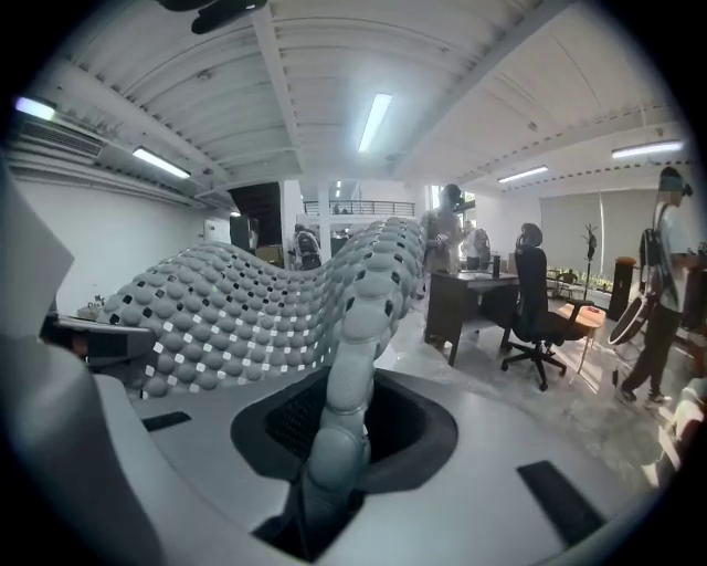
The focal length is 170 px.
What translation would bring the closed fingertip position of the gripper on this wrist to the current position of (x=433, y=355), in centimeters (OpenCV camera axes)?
(75.2, 61.8, 128.2)

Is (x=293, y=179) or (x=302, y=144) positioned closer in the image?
(x=302, y=144)

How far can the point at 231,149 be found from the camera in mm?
1791

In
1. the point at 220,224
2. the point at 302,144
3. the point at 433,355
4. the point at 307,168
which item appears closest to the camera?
the point at 433,355

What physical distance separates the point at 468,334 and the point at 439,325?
0.700 meters

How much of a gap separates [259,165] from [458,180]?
455.7 cm

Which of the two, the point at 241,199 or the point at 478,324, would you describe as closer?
the point at 478,324

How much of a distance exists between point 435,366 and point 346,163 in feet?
11.785

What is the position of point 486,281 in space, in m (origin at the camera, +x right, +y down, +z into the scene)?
(1.043, -0.011, 1.104)

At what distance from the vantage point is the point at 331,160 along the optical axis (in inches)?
109.41

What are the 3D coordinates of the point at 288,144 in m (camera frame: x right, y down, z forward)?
(-0.967, -2.097, 2.020)

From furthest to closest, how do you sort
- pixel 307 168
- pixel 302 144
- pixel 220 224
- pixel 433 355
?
pixel 220 224 → pixel 307 168 → pixel 302 144 → pixel 433 355

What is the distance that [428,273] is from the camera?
1.639 meters

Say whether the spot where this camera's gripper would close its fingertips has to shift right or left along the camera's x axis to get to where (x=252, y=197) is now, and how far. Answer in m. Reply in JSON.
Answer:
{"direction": "left", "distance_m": 2.280}

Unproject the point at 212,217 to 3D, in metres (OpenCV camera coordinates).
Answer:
(-3.798, -1.777, 3.591)

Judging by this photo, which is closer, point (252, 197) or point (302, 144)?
point (302, 144)

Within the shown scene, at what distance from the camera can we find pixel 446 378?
42.26 inches

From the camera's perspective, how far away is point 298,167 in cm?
281.0

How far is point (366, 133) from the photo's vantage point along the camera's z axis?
1.708 meters

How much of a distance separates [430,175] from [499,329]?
353.2 centimetres

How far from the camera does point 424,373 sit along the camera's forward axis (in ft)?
3.835

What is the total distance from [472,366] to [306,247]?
8.199 ft

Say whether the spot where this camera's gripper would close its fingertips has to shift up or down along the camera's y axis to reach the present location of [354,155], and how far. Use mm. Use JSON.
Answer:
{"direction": "up", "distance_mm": 2393}

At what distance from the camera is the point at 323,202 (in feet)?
10.350

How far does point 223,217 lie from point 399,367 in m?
5.680

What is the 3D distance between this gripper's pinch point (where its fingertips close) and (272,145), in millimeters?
3093

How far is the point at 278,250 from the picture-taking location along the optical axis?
323.2 centimetres
